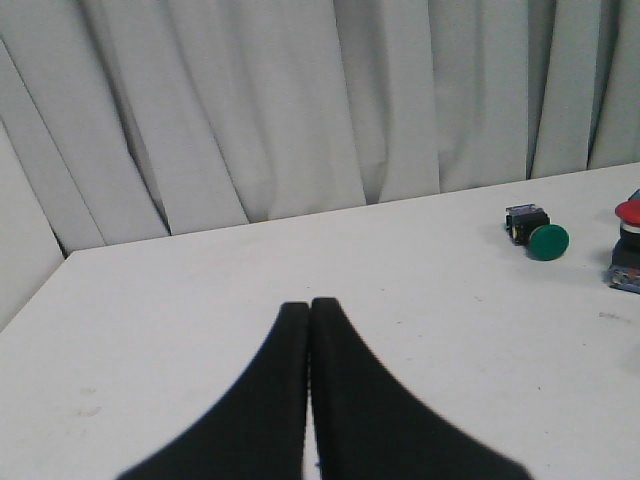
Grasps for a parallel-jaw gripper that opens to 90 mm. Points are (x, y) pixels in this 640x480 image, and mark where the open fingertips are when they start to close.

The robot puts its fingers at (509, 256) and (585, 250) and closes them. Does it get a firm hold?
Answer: Yes

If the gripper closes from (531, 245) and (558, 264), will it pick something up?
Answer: Yes

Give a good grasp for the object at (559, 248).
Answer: [[511, 251], [585, 254]]

